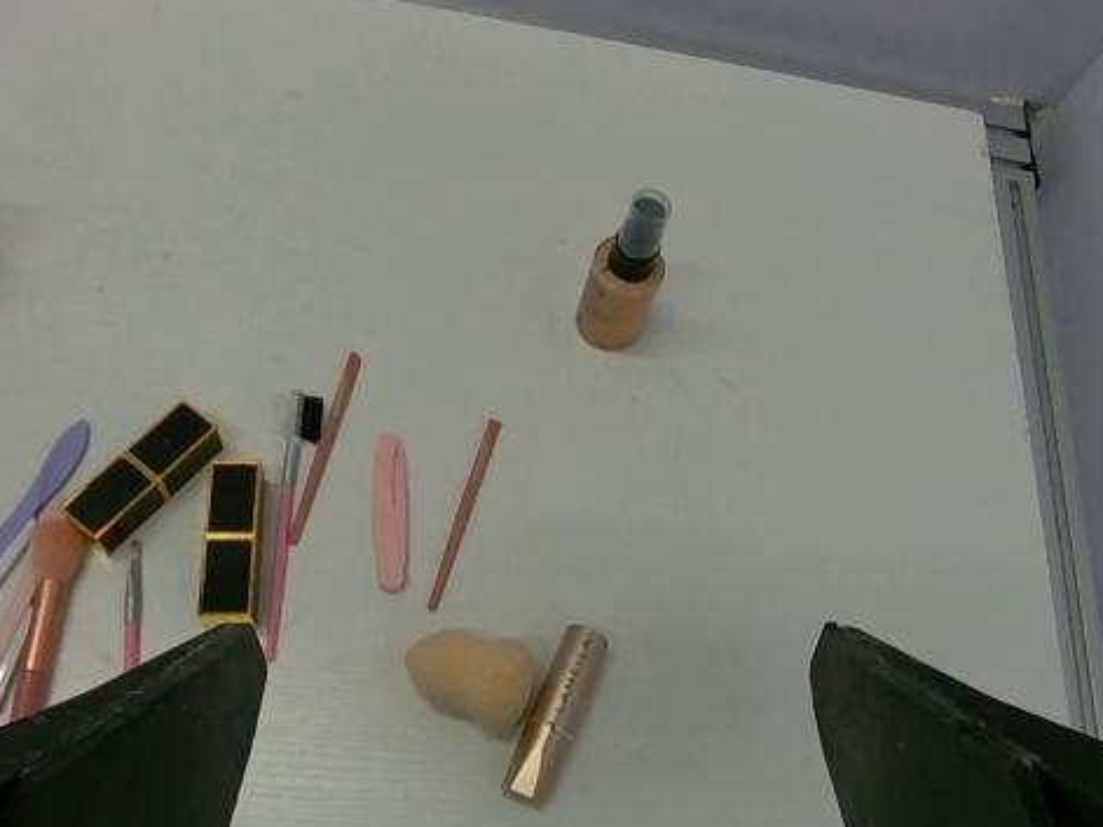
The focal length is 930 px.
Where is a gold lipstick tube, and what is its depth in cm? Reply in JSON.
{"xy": [558, 713], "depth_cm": 39.8}
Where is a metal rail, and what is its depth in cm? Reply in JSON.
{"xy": [1043, 425], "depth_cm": 52.8}
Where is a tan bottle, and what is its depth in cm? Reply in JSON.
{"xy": [621, 284], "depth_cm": 44.8}
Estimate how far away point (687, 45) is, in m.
0.612
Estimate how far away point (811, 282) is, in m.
0.531
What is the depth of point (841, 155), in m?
0.573
